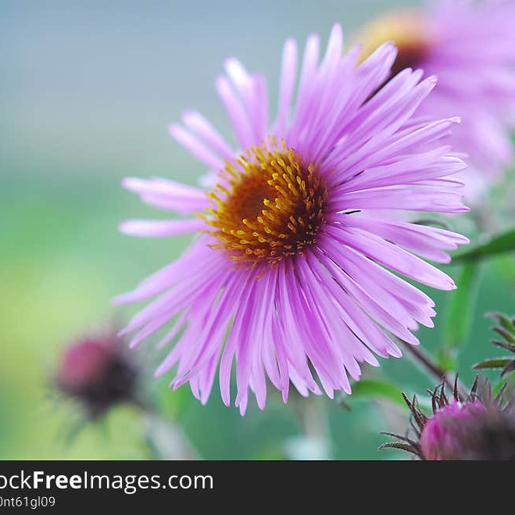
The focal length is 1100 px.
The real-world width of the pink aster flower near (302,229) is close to 42 millimetres.
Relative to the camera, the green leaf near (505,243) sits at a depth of 128 millimetres.
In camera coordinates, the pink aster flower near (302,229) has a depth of 120 millimetres.
